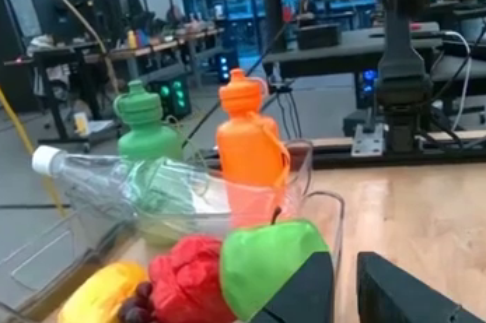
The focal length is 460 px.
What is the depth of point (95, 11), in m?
4.592
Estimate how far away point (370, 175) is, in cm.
73.3
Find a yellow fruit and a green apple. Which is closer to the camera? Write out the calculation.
Yellow fruit: pixel (91, 306), depth ≈ 38.0 cm
Green apple: pixel (265, 252), depth ≈ 29.0 cm
Compare the depths: 29.0 < 38.0
Closer: green apple
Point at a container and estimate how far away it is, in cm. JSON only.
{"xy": [23, 290], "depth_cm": 36.2}
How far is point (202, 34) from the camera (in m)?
5.187
